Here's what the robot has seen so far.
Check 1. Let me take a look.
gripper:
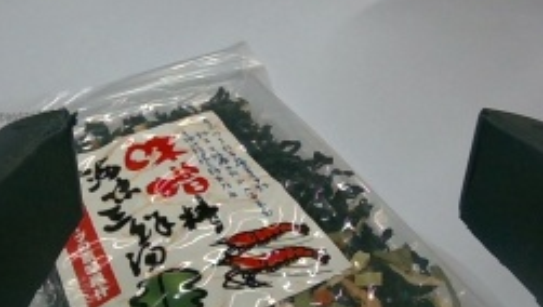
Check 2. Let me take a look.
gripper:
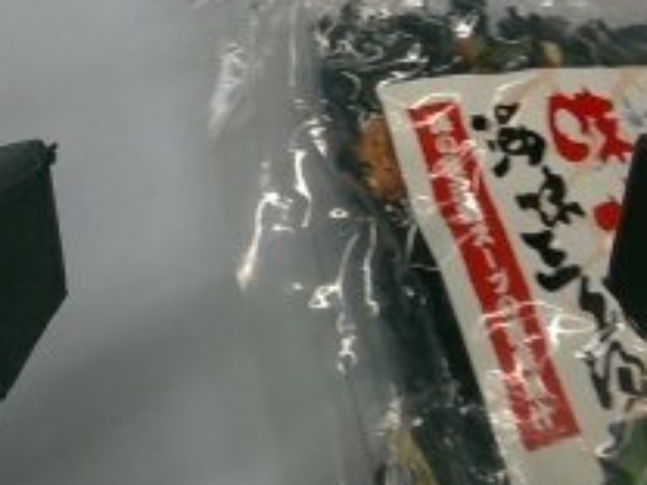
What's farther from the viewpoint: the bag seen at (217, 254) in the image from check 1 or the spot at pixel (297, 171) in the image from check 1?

spot at pixel (297, 171) in the image from check 1

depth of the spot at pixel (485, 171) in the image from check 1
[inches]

3.8

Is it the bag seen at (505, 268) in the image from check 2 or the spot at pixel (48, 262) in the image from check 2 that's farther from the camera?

bag seen at (505, 268) in the image from check 2

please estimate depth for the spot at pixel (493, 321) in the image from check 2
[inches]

5.7

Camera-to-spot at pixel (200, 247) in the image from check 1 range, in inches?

7.3

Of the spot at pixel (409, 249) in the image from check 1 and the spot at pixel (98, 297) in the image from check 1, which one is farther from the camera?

spot at pixel (409, 249) in the image from check 1

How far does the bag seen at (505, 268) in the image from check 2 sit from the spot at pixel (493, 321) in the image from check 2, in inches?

0.5

